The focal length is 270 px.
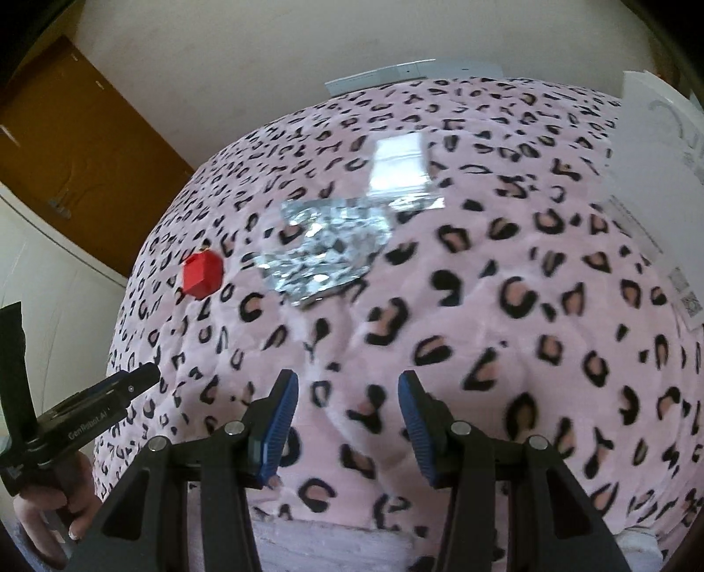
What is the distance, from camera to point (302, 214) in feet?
0.843

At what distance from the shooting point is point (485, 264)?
21.7 centimetres

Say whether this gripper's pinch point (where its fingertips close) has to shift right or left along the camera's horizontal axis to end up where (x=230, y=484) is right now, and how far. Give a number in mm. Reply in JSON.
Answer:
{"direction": "left", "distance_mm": 30}

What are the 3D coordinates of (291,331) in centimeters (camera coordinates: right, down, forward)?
(-5.5, 2.7, 26.6)

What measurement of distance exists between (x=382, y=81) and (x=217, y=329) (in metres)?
1.202

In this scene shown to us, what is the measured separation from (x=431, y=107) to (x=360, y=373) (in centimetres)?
44.2

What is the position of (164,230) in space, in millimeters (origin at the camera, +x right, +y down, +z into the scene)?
(-417, -169, 503)

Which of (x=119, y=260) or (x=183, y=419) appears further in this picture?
(x=119, y=260)

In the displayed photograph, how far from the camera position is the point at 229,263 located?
0.349m

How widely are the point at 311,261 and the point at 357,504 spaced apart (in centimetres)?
21.6

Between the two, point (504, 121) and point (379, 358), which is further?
point (504, 121)

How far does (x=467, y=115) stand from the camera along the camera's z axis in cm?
31.3

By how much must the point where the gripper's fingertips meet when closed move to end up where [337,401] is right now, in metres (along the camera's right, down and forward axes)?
(-0.008, 0.042, 0.081)

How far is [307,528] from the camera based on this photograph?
6.79 inches

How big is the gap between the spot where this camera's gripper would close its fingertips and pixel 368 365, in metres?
0.090

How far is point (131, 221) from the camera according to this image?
117.7 cm

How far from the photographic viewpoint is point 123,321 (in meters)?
0.445

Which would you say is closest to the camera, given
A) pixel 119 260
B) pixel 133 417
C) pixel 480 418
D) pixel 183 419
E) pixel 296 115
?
pixel 480 418

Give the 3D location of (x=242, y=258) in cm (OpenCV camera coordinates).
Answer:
(-13.8, -6.1, 33.8)

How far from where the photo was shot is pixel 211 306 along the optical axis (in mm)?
334

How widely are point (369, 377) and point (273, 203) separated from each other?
0.278 m

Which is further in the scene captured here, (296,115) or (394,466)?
(296,115)

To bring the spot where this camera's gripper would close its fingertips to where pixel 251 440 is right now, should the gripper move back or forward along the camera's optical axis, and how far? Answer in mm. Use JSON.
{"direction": "back", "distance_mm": 59}

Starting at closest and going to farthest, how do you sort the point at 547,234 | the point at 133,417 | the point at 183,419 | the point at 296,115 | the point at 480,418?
the point at 480,418 → the point at 547,234 → the point at 183,419 → the point at 133,417 → the point at 296,115

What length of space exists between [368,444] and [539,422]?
132 mm

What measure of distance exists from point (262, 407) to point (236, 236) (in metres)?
0.328

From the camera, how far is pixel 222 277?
0.349m
